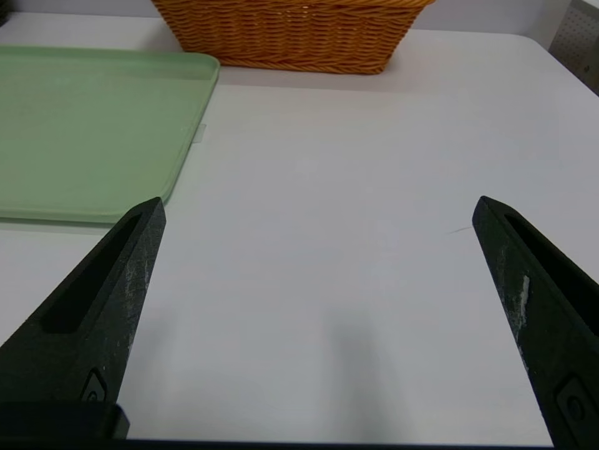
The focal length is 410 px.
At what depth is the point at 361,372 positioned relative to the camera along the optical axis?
7.73 inches

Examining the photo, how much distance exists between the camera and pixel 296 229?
264mm

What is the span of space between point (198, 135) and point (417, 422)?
10.51 inches

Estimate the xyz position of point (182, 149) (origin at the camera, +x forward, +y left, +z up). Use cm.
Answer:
(31.8, 9.3, 6.0)

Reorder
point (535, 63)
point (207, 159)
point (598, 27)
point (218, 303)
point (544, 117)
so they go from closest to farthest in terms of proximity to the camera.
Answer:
point (218, 303) → point (207, 159) → point (544, 117) → point (535, 63) → point (598, 27)

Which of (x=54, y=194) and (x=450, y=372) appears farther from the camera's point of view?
(x=54, y=194)

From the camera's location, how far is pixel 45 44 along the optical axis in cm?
47.4

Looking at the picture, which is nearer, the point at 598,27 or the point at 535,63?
the point at 535,63

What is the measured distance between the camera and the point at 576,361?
0.246 feet

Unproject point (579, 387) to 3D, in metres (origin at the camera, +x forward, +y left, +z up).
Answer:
(0.074, -0.050, -0.029)

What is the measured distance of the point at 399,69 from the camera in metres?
0.459

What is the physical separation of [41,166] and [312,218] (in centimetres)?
20.8

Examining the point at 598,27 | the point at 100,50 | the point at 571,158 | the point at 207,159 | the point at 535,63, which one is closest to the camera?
the point at 207,159

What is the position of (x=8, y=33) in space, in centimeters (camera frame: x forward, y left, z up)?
(49.6, 37.0, 24.3)

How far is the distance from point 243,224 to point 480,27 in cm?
48.7

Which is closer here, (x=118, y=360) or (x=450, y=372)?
(x=118, y=360)

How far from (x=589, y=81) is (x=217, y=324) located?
36.49 inches

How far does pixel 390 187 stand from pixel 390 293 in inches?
3.85

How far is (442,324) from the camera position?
0.218m

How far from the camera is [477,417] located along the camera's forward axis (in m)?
0.184

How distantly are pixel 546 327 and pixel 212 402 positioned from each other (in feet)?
0.476

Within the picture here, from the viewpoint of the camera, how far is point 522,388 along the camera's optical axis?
0.641ft

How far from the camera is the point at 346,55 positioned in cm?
42.5
